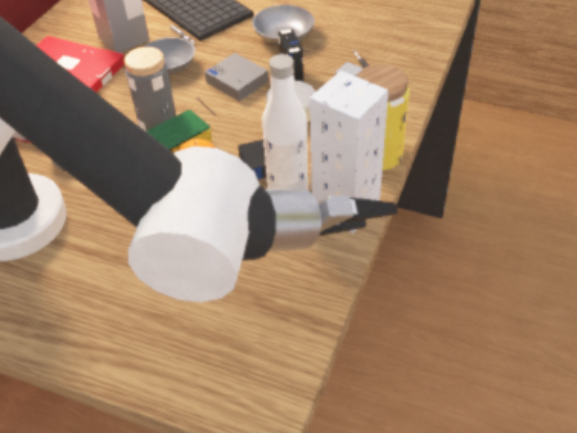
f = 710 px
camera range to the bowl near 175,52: 1285 mm.
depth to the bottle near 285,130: 929 mm.
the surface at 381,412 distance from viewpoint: 1550 mm.
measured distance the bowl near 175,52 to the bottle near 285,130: 450 mm.
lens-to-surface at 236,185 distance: 714 mm.
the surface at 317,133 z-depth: 899 mm.
